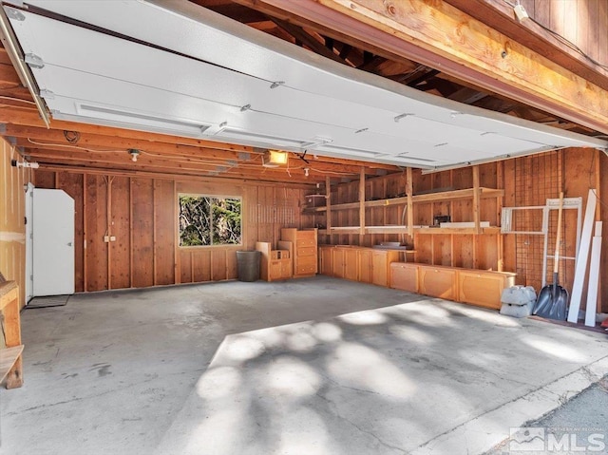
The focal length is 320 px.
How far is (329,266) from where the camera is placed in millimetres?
8672

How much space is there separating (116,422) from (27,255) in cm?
479

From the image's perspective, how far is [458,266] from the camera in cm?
596

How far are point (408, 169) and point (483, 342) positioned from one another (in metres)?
3.69

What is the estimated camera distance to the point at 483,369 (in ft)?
9.33

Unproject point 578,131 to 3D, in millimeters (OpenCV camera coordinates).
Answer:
(3232, -1132, 3830)

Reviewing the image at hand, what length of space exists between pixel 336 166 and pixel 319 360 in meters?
4.39

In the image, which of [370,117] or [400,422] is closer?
[400,422]

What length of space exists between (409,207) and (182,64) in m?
5.36

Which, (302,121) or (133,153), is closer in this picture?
(302,121)

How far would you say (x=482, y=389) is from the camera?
2.47 m

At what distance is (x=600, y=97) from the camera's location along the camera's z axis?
2639mm

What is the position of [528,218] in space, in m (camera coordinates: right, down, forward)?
(3.45, -0.15, 4.98)

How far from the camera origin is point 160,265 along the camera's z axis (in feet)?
24.0

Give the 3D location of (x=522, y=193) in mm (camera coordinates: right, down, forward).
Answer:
(3401, -534, 5066)

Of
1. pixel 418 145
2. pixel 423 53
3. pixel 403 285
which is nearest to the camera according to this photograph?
pixel 423 53

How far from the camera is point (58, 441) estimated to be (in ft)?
6.26

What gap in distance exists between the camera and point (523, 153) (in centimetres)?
416

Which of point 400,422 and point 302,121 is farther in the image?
point 302,121

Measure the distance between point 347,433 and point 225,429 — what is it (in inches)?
29.3

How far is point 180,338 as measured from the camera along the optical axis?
3.73 meters

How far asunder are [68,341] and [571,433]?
4568 millimetres

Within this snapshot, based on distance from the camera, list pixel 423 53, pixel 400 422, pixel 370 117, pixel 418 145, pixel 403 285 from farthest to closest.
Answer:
1. pixel 403 285
2. pixel 418 145
3. pixel 370 117
4. pixel 400 422
5. pixel 423 53
